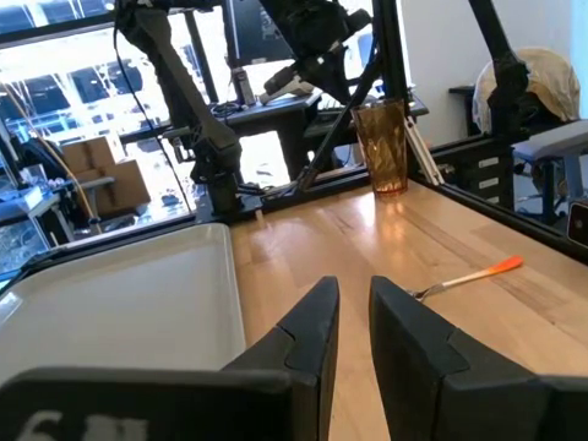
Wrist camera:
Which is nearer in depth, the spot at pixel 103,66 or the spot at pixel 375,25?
I'd say the spot at pixel 375,25.
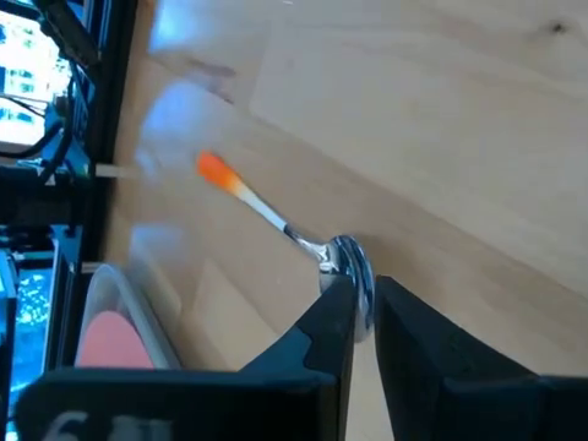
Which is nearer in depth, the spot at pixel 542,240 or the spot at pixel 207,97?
I'd say the spot at pixel 542,240.
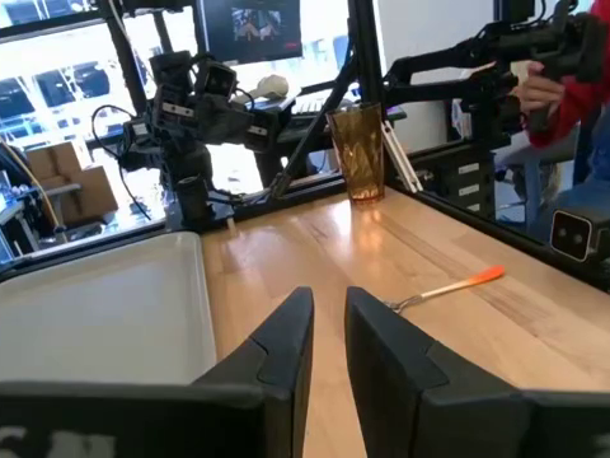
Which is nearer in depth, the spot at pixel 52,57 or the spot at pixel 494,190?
I'd say the spot at pixel 494,190.
